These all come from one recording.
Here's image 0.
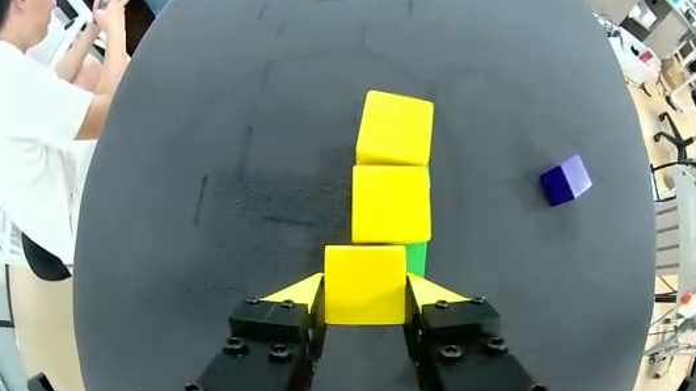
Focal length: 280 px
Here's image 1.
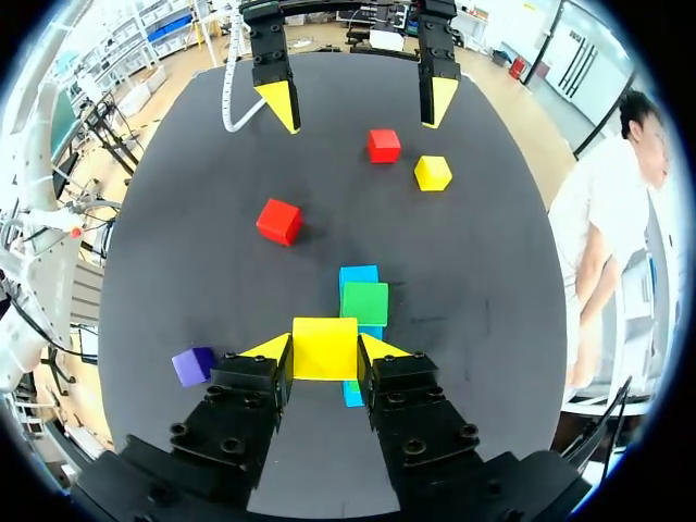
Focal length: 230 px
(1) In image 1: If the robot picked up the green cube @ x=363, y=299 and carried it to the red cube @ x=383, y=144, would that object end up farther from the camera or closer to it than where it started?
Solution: Farther
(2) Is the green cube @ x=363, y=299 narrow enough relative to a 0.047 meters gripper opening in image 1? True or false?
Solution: True
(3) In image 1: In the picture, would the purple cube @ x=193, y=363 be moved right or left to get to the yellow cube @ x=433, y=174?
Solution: Right
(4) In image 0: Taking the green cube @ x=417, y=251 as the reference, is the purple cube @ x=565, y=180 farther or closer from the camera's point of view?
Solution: Farther
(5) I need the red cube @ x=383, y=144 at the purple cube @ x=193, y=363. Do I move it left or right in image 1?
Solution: Left
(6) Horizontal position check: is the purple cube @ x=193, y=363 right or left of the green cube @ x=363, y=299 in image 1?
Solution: Left
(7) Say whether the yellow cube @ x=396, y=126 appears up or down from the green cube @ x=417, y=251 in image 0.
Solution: Up
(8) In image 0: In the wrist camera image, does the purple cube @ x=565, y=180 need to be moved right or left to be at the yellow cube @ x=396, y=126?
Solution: Left
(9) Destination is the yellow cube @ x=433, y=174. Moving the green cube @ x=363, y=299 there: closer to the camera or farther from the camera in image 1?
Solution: Farther
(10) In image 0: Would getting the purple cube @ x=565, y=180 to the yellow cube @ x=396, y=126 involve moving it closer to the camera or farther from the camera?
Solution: Closer
